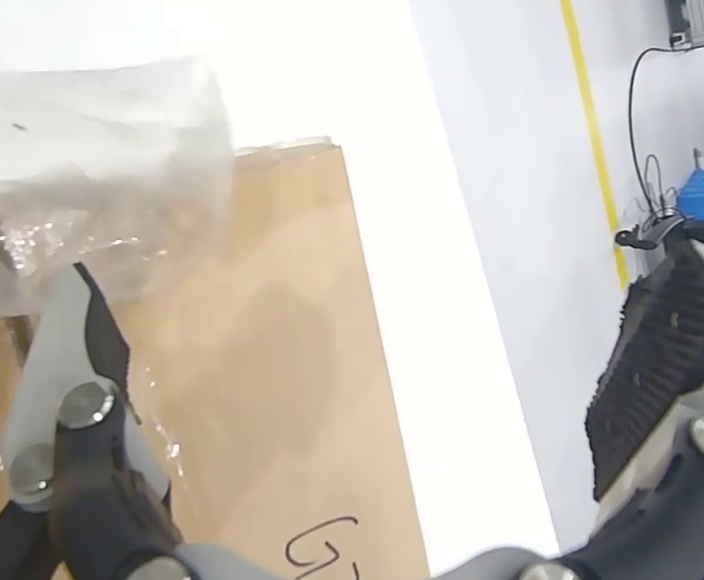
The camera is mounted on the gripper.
Operator: The spot at pixel (7, 68) vs the spot at pixel (668, 86): is the first one nearer the camera?
Robot: Yes
Operator: am i right that the spot at pixel (189, 151) is further from camera than the spot at pixel (455, 295)
Robot: No
Operator: Tell me how far into the scene the spot at pixel (557, 129) sits, measured from the camera. I need it in m.
Robot: 1.883
Operator: Determine the distance from the spot at pixel (7, 68) to the spot at pixel (409, 260). I need it in m.
Robot: 0.314
Operator: depth from camera for the spot at pixel (409, 260)
I need it in m.
Robot: 0.466
Operator: Along the viewing direction, how far away is the spot at pixel (169, 328)? I need it in m.
Robot: 0.164
